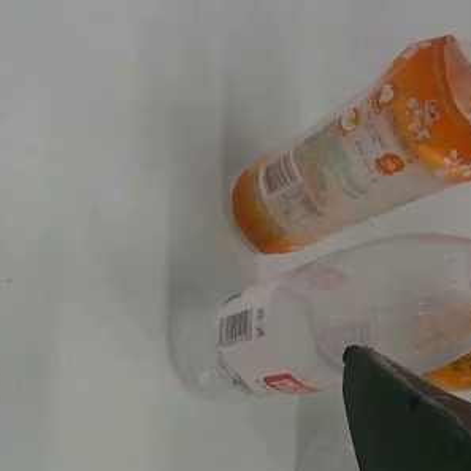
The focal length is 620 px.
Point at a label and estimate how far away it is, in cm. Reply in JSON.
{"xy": [251, 357], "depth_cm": 30.4}
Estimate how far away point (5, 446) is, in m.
0.322
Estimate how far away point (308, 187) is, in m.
0.350
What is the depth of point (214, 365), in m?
0.338
